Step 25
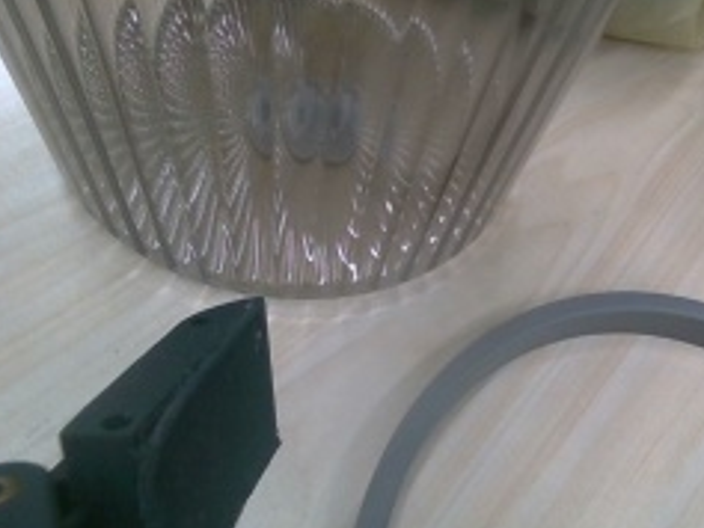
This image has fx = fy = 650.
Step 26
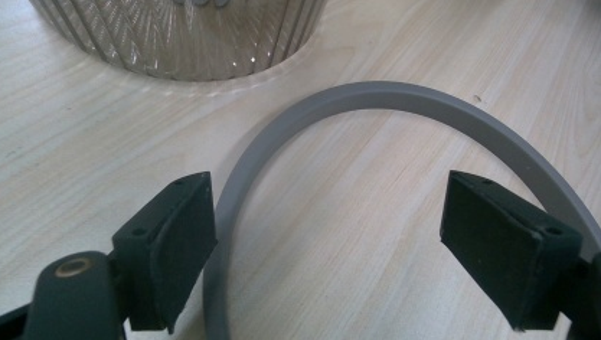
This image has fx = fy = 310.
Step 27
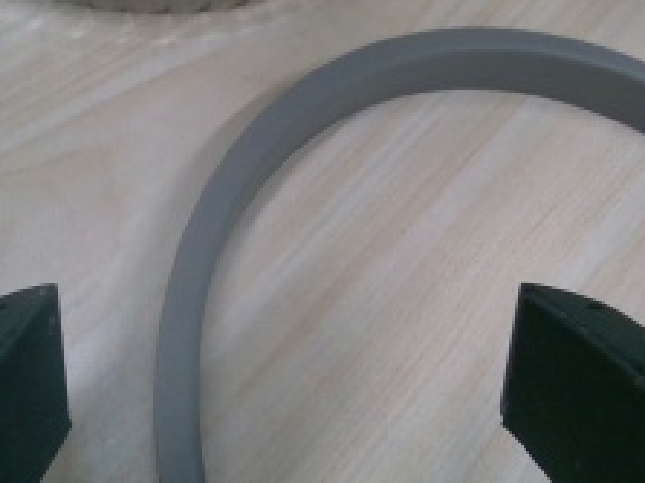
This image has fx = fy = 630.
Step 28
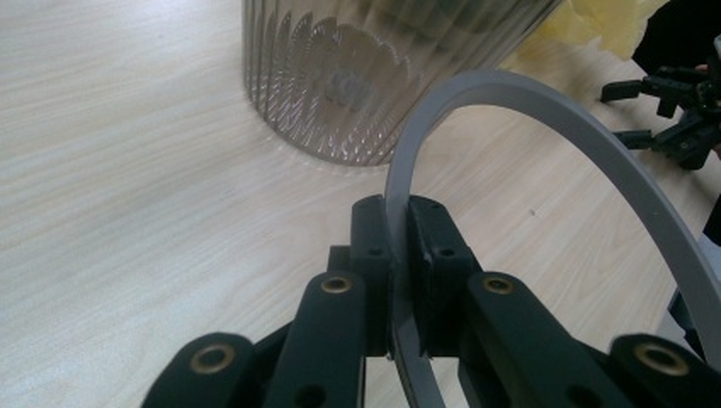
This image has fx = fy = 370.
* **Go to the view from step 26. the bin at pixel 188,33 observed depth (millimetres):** 134
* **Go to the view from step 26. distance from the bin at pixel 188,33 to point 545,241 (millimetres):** 142
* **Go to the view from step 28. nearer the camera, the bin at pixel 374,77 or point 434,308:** point 434,308
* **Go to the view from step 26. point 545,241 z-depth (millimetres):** 64
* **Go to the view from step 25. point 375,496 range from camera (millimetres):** 172
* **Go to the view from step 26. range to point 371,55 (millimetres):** 211
